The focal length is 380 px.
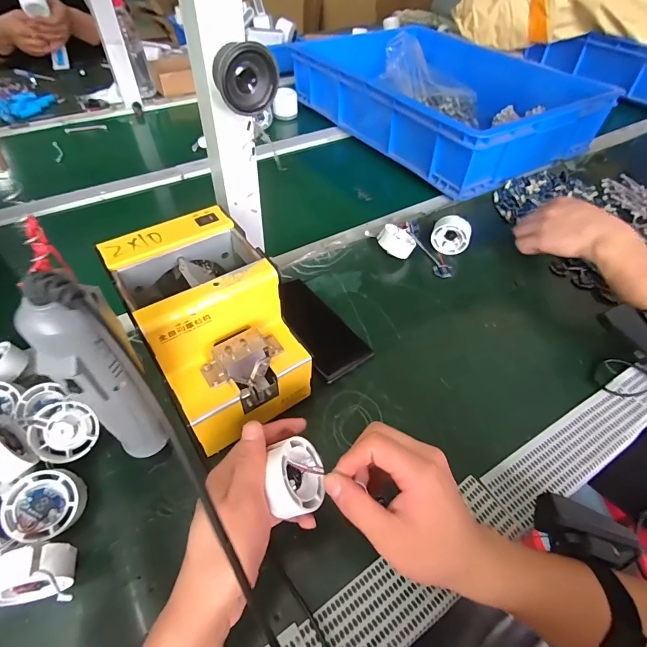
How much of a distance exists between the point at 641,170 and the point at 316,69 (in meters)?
0.83

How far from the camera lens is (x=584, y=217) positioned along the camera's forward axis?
48.3 cm

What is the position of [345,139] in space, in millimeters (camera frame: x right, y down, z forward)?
(50, -420, 863)

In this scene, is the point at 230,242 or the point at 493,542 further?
the point at 230,242

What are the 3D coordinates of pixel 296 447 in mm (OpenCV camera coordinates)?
(-21, 97, 295)

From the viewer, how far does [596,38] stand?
1.01 m

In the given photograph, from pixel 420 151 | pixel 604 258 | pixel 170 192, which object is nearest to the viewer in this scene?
pixel 604 258

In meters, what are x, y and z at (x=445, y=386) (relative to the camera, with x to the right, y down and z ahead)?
(0.138, 0.071, 0.428)

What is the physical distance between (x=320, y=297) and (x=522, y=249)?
30.6 centimetres

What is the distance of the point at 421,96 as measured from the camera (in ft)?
2.73

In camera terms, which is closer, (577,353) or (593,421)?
(593,421)

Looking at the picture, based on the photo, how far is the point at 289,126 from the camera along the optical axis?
0.94 meters

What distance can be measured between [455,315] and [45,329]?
1.499 feet

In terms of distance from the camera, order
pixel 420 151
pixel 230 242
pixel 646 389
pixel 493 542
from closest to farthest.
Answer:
pixel 493 542, pixel 230 242, pixel 646 389, pixel 420 151

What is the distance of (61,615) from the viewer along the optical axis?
292mm

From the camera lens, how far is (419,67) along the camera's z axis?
857mm

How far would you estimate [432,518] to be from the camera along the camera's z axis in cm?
24.5

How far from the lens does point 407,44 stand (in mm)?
882

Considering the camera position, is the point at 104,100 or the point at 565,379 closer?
the point at 565,379

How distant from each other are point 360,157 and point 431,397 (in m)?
0.61

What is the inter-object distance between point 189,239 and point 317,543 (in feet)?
1.00

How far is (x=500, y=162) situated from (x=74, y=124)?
35.93 inches

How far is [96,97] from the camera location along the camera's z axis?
2.937ft
